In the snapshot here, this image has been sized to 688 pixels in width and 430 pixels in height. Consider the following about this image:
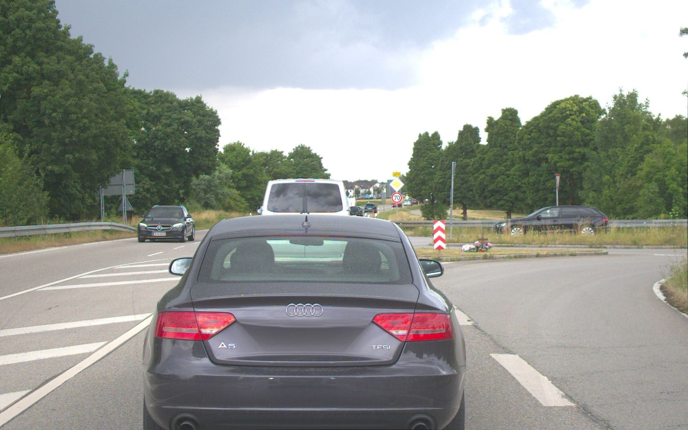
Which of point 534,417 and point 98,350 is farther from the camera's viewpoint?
point 98,350

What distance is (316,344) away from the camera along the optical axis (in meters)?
6.17

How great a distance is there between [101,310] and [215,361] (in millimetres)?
11107

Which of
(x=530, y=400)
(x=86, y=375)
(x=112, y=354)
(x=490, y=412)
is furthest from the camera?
(x=112, y=354)

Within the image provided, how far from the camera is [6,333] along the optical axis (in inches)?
544

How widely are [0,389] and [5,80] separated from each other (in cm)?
4888

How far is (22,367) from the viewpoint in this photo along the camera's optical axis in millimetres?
11099

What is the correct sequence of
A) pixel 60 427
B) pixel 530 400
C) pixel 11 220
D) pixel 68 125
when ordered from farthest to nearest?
pixel 68 125, pixel 11 220, pixel 530 400, pixel 60 427

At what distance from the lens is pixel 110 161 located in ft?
192

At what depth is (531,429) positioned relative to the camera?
8.15 m

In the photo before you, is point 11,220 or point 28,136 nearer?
point 11,220

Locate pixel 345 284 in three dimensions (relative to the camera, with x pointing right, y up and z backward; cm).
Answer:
(2, -39, -663)

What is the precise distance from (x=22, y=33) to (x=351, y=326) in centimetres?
5475

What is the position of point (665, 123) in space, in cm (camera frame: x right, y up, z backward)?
(1957, 527, -7426)

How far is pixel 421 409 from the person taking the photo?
6.06 metres

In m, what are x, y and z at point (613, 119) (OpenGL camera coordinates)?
(17.10, 5.73, -77.37)

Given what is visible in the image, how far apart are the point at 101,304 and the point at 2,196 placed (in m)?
26.9

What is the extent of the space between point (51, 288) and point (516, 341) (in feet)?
33.2

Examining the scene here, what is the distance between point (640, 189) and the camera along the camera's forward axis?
62075 millimetres

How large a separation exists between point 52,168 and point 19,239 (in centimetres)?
1362

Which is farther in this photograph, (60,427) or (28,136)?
(28,136)

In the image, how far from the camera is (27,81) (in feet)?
184

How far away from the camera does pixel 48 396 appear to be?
9.40m
